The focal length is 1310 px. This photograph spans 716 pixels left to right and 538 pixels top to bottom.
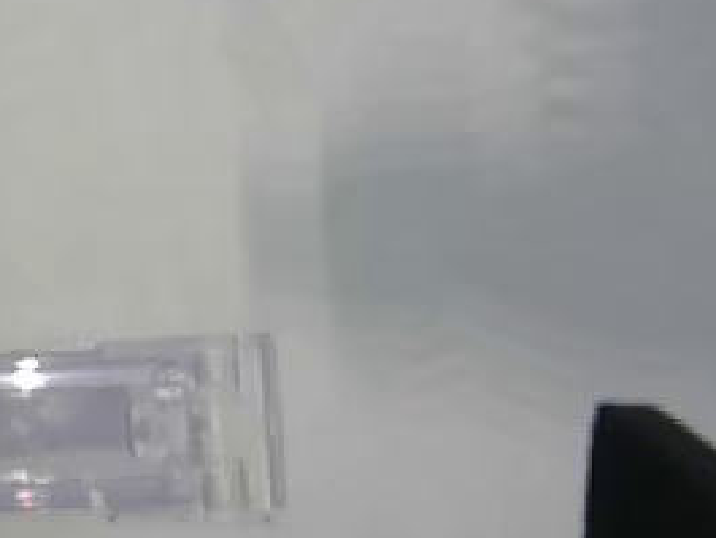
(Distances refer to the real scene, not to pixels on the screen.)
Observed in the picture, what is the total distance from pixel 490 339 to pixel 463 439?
0.02 m

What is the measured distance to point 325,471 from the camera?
284 mm

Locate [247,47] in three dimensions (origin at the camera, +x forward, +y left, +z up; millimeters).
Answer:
(269, 23, 46)

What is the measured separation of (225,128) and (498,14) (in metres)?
0.06

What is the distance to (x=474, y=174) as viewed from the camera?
27.4cm

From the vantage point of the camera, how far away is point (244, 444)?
11.12 inches

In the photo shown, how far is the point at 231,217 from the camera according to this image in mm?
275

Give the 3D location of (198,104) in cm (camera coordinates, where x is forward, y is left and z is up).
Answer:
(27.1, 3.3, 3.4)

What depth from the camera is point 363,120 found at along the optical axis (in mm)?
272

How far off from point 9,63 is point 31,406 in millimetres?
74

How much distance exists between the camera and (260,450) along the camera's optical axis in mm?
283

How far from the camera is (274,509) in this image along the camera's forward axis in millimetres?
285

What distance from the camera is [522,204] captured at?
275 millimetres

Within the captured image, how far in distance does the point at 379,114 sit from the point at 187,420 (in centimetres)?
7.7

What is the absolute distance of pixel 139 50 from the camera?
0.882 feet

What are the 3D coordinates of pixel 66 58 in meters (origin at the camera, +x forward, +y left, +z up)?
(0.269, 0.061, 0.044)

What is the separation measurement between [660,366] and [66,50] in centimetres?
13.9

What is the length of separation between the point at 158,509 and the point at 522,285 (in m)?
0.09
